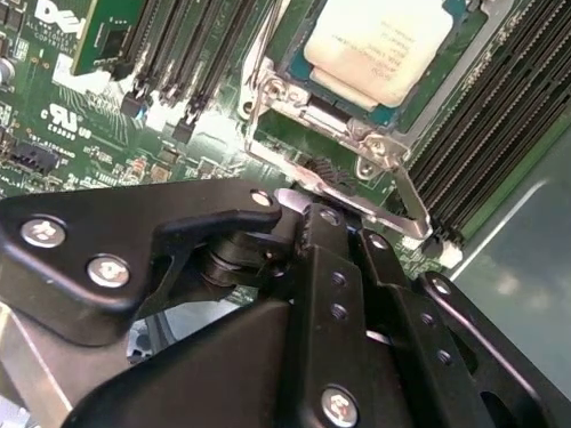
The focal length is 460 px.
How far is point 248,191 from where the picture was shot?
11.8 centimetres

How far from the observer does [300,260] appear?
0.336 ft

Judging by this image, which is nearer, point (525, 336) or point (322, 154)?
point (525, 336)

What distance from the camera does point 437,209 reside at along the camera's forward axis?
200mm

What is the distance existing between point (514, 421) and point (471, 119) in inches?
4.86

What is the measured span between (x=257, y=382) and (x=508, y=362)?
0.203 ft

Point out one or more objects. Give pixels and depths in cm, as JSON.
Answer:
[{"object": "cpu cover", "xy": [453, 70], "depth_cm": 17.1}, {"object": "thin silver locking lever", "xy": [409, 186], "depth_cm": 18.4}]

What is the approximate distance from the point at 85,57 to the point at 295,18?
72 mm

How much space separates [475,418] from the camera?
72 mm

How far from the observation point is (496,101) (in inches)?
6.96

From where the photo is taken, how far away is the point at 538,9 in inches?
6.33

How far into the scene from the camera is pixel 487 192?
0.197 meters

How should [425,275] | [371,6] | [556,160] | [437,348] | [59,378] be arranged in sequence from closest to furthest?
1. [59,378]
2. [437,348]
3. [425,275]
4. [371,6]
5. [556,160]

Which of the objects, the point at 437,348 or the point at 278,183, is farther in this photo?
the point at 278,183

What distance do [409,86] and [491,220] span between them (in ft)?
0.257

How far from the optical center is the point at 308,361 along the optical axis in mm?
67

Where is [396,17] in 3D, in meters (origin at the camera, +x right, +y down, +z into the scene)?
(0.039, -0.069, 0.157)

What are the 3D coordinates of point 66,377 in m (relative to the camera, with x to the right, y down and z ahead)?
(-0.030, 0.023, 0.063)
